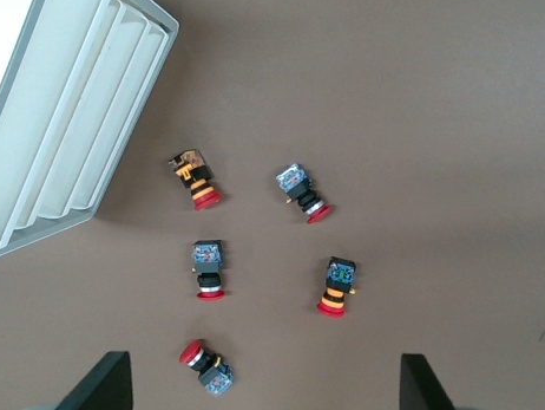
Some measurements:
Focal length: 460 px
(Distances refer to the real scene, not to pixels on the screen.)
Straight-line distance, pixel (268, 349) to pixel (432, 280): 25.1 cm.
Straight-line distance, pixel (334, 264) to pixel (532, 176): 28.8 cm.
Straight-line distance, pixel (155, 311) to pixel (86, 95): 32.5 cm.
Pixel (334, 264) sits 60.1 cm from the camera.
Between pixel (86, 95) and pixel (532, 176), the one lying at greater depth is pixel (532, 176).
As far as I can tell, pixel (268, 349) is 65.4 cm from the camera.
